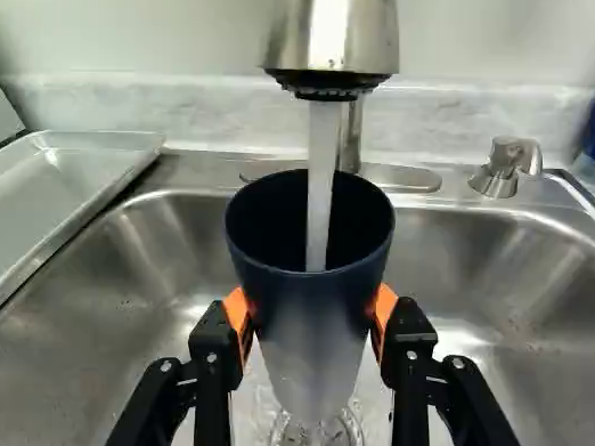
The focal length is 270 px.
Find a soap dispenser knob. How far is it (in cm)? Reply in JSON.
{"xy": [504, 168], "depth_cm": 31.7}
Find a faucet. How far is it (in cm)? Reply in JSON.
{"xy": [333, 23], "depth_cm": 8.5}
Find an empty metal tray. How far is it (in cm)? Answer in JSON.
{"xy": [42, 210], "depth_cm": 31.7}
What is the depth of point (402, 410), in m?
0.101
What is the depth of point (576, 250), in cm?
27.9
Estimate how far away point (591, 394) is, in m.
0.248
